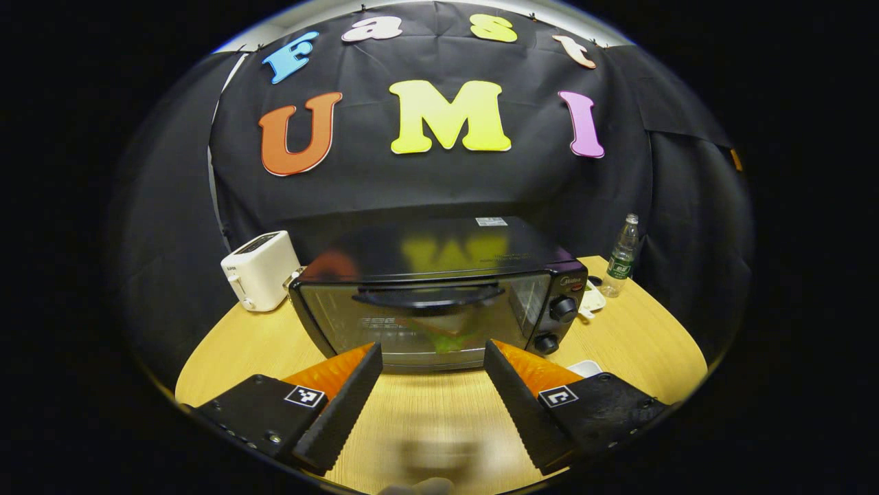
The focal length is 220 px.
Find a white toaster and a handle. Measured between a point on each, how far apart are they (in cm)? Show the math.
White toaster: at (261, 265), depth ≈ 35.6 cm
Handle: at (437, 298), depth ≈ 19.0 cm
Difference across the image ≈ 37.4 cm
Depth difference = 35.6 − 19.0 = 16.6 cm
Distance = √(difference across the image² + depth difference²) = √(37.4² + 16.6²) = 40.9 cm
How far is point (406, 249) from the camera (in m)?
0.257
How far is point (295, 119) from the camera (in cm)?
41.5
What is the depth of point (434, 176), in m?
0.520
